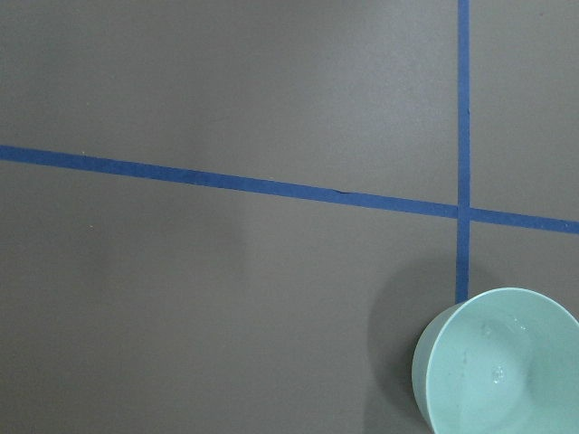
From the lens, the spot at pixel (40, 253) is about 0.271 m away.
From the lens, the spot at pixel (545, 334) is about 0.287 m away.
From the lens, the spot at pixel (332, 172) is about 0.309 m away.
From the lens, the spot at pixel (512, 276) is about 0.317 m away.
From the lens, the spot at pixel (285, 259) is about 0.294 m away.
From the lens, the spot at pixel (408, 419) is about 0.288 m away.
